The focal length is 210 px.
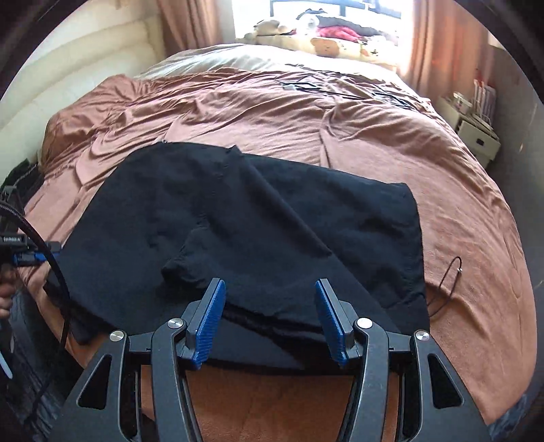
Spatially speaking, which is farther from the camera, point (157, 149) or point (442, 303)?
point (157, 149)

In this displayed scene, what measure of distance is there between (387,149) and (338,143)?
0.319 ft

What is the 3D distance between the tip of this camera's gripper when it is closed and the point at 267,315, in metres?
0.036

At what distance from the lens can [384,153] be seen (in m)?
0.324

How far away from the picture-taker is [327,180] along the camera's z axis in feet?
0.819

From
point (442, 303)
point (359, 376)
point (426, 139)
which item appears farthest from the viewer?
point (426, 139)

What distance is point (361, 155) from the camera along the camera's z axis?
31.6 centimetres

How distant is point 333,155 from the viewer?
31.0 centimetres

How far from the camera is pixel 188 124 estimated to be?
1.417 feet

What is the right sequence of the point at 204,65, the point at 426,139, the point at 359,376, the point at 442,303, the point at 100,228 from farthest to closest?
the point at 204,65 > the point at 426,139 > the point at 100,228 > the point at 442,303 > the point at 359,376

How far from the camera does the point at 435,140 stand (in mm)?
321

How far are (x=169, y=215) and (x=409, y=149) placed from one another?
422 mm

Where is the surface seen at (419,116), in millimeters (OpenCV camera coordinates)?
(353, -276, 366)

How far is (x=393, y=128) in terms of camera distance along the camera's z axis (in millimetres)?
351

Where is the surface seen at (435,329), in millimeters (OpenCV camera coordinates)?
(164, 97, 151)

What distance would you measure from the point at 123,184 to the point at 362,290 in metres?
0.349

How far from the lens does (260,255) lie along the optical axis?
19.4cm

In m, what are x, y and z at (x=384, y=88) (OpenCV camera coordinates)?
(0.375, -0.477, 0.524)

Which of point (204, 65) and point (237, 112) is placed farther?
point (204, 65)

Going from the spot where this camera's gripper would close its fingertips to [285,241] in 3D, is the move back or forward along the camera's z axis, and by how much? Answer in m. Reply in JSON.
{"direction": "forward", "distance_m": 0.071}

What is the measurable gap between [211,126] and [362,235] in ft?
1.235

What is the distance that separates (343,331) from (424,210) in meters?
0.257

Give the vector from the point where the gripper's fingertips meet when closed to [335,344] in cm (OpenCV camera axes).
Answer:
(2.4, 0.7, -5.6)

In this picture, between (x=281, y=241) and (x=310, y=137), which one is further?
(x=310, y=137)

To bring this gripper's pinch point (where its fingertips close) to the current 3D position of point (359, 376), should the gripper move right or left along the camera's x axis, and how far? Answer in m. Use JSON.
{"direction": "right", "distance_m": 0.026}

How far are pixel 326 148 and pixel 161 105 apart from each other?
1.811 ft

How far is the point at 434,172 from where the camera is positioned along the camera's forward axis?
293 mm
